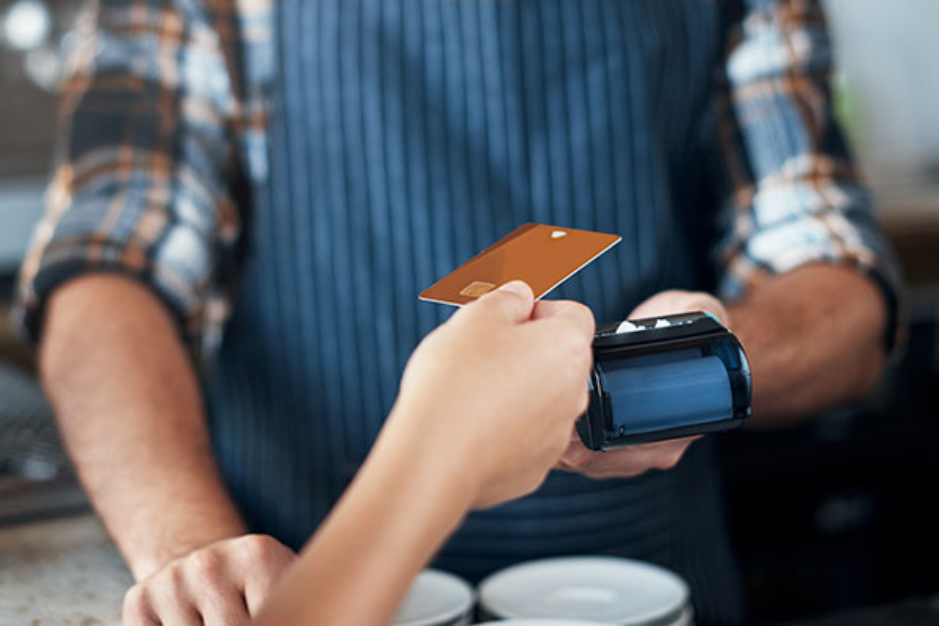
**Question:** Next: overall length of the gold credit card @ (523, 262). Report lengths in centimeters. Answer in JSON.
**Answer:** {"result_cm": 9.1}

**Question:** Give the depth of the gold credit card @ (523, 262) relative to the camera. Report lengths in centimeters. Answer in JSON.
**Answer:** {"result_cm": 68.6}

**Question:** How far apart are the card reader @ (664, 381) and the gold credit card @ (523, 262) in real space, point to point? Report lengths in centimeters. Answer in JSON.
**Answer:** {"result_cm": 8.1}

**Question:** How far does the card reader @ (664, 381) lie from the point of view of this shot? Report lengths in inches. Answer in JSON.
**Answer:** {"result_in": 26.5}

